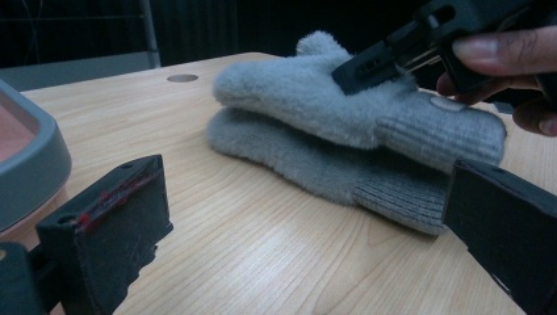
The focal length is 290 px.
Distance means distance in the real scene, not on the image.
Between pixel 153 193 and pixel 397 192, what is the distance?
0.496 ft

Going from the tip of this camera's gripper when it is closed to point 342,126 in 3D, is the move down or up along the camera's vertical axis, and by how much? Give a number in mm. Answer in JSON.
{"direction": "up", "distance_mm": 28}

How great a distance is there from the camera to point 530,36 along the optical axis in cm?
13.7

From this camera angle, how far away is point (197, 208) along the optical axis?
0.645 ft

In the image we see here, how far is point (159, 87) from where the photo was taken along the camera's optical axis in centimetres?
42.6

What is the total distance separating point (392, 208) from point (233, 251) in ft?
0.34

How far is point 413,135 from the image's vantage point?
0.17m

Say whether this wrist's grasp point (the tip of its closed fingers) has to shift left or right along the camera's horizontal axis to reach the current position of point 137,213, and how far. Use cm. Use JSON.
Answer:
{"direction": "left", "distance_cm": 4.6}

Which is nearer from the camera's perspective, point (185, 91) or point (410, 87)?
point (410, 87)

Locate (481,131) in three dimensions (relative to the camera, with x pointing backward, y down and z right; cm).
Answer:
(-15.3, -1.4, 11.0)

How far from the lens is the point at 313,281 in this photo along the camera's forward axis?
0.490 feet

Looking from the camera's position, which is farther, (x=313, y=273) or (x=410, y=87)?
(x=410, y=87)

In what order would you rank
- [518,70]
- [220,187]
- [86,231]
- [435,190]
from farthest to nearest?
[220,187] > [435,190] > [518,70] > [86,231]

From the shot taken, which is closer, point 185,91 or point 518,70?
point 518,70

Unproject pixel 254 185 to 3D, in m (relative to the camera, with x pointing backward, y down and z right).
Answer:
(-0.222, 0.022, -0.019)

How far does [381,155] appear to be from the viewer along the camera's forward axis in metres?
0.21

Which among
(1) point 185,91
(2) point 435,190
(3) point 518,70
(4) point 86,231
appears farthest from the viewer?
(1) point 185,91

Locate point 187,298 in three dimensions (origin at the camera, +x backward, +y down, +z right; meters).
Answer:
(-0.139, 0.069, -0.045)

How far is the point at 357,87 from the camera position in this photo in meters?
0.19

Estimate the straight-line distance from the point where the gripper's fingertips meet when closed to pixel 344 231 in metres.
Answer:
0.09

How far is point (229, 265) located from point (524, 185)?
134 mm

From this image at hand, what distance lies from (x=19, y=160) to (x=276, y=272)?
12.0 cm

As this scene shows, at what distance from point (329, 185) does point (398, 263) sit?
2.66 inches

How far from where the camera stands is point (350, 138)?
0.19 meters

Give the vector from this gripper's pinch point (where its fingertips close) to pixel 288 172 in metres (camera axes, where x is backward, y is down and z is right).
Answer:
(-0.112, 0.004, -0.002)

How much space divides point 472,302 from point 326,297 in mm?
73

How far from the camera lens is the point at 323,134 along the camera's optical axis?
0.650ft
